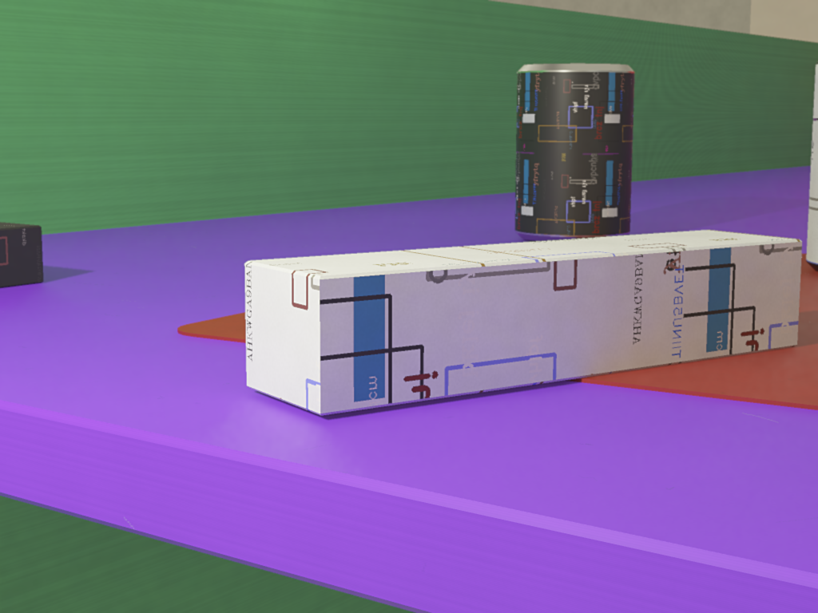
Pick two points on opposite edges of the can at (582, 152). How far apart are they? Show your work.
Physical size ≈ 7.2 cm
Edges: (516, 151), (632, 153)
Size in pixels = √((632 − 516)² + (153 − 151)²) = 116 px
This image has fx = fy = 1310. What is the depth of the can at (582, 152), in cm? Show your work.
Depth = focal length × physical size / size in pixels = 1310 × 7.2 / 116 = 81.3 cm
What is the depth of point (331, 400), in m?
0.350
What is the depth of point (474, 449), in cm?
32.0
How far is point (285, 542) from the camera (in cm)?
31.0
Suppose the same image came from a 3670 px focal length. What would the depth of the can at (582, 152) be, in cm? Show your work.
Depth = focal length × physical size / size in pixels = 3670 × 7.2 / 116 = 227.8 cm
